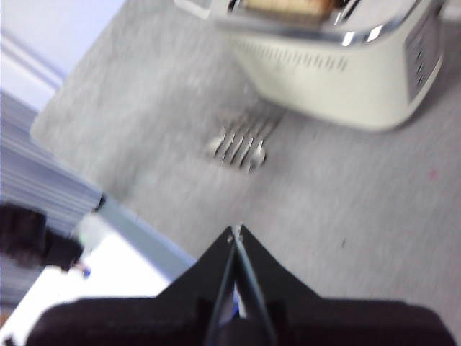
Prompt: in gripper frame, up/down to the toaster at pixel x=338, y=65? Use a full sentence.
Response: Viewed through the wrist-mounted camera, the toaster at pixel x=338, y=65 is displaced vertically from the gripper's boresight by 5.3 centimetres up.

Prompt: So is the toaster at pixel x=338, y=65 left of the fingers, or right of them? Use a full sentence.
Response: Compared with the jaws, the toaster at pixel x=338, y=65 is off to the right.

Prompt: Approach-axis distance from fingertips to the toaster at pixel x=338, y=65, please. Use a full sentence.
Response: The gripper's remaining advance to be level with the toaster at pixel x=338, y=65 is 24.3 centimetres.

